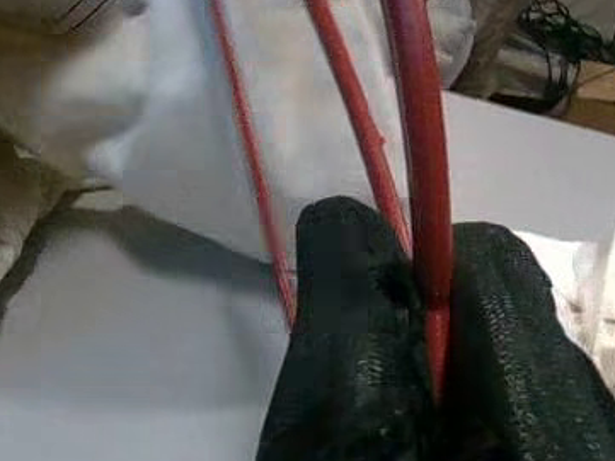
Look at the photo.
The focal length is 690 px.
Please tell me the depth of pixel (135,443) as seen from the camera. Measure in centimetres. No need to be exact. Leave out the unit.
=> 29
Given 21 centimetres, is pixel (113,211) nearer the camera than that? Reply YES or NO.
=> NO
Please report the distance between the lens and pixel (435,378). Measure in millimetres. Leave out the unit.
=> 70
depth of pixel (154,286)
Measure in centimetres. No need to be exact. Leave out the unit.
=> 37
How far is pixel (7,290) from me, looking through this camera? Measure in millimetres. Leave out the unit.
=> 348
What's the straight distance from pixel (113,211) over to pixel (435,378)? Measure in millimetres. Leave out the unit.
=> 368
